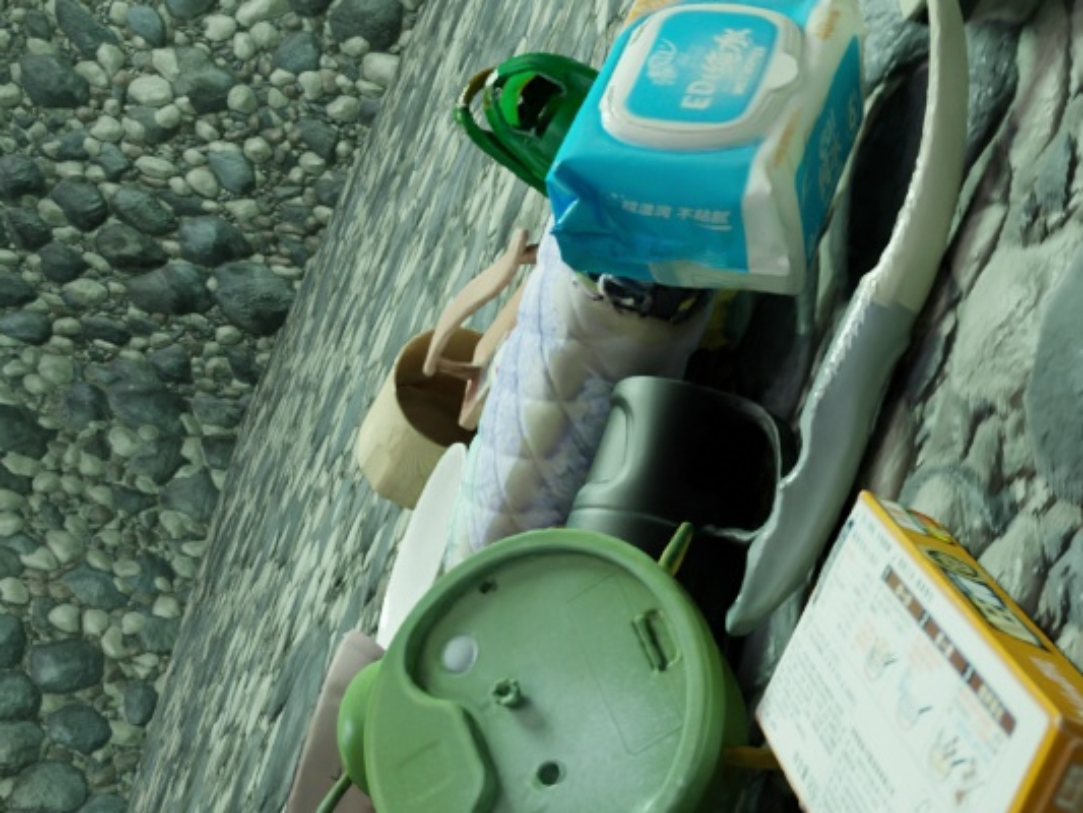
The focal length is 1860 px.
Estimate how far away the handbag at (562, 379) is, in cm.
78.1
